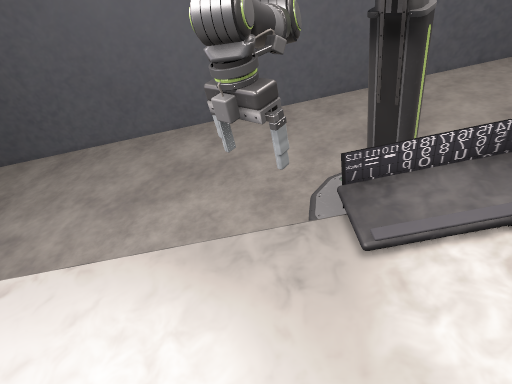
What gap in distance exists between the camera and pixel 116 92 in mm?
2515

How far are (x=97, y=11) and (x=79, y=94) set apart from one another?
0.64 meters

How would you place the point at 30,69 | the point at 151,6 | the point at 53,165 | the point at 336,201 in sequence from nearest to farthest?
the point at 336,201 < the point at 151,6 < the point at 30,69 < the point at 53,165

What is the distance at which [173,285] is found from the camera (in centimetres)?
53.4

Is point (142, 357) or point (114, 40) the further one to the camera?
point (114, 40)

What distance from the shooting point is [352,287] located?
0.47m

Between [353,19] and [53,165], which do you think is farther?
[53,165]

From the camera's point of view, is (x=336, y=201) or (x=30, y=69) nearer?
(x=336, y=201)

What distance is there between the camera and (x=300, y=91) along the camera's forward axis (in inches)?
102.99

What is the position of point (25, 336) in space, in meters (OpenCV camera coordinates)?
(-0.366, 0.229, 0.513)

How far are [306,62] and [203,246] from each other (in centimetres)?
223.4

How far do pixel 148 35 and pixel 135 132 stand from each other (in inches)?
31.35

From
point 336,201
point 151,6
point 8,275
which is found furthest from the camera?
point 151,6

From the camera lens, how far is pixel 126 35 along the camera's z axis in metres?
2.27

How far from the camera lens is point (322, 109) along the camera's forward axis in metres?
2.50

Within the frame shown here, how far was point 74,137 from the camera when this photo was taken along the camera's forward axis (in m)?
2.72

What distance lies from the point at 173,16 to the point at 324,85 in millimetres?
1230

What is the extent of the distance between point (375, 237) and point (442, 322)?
0.462 feet

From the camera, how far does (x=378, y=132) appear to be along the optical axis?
3.707 ft

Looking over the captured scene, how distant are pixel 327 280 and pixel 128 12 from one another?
2378mm

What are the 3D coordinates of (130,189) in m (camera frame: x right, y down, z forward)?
(-0.838, -0.017, 2.159)

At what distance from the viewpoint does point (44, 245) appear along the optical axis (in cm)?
187.8

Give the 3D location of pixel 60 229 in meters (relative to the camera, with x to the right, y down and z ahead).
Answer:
(-1.189, 0.228, 1.967)
